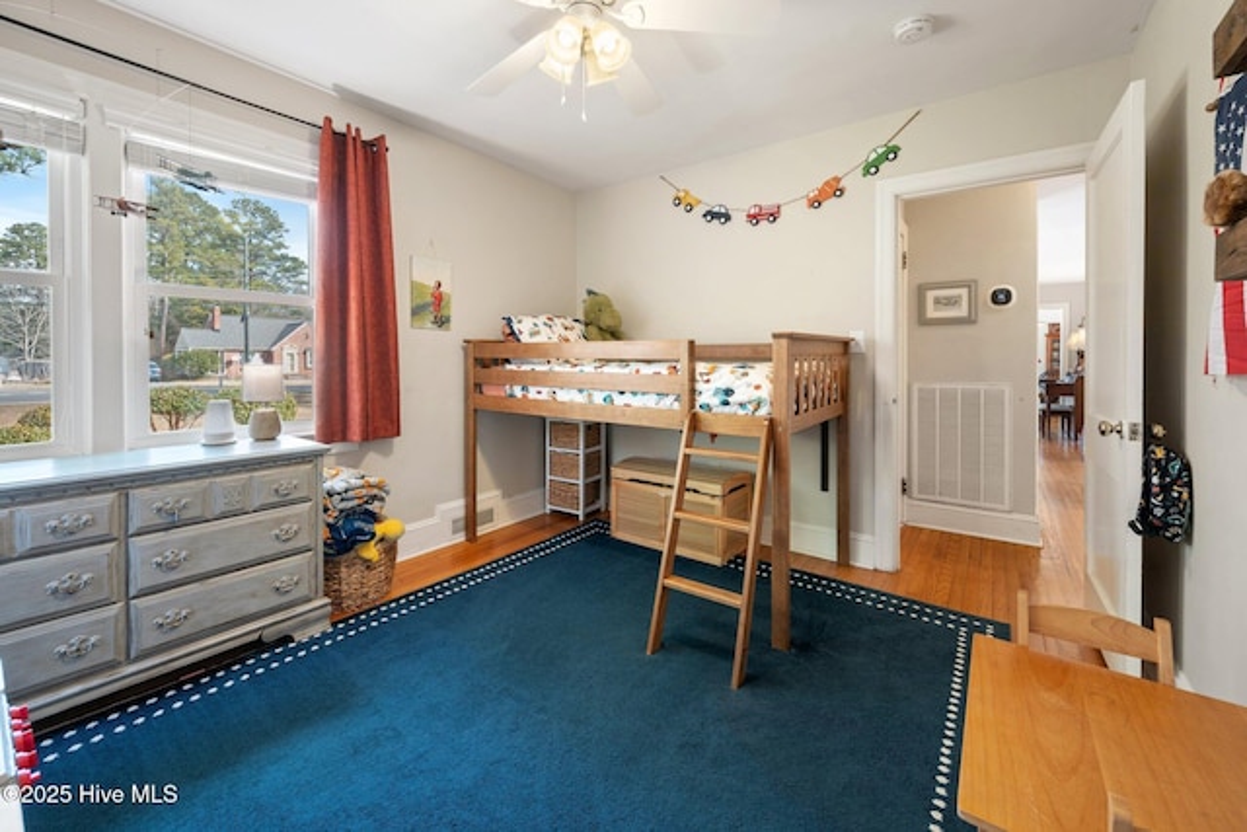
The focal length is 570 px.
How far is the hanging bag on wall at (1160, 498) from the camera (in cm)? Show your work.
Endpoints: (1160, 443), (1160, 539)
True span: about 29.2 cm
Apparent span = 539 - 443 = 96 px
Depth = focal length * true span / apparent span = 570 * 29.2 / 96 = 173.4 cm
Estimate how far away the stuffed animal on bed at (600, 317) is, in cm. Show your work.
Endpoints: (591, 288), (591, 340)
True span: about 35.7 cm
Apparent span = 340 - 288 = 52 px
Depth = focal length * true span / apparent span = 570 * 35.7 / 52 = 391.3 cm
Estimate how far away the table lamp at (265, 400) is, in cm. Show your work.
Endpoints: (260, 358), (260, 441)
True span: about 34.0 cm
Apparent span = 441 - 358 = 83 px
Depth = focal length * true span / apparent span = 570 * 34.0 / 83 = 233.5 cm
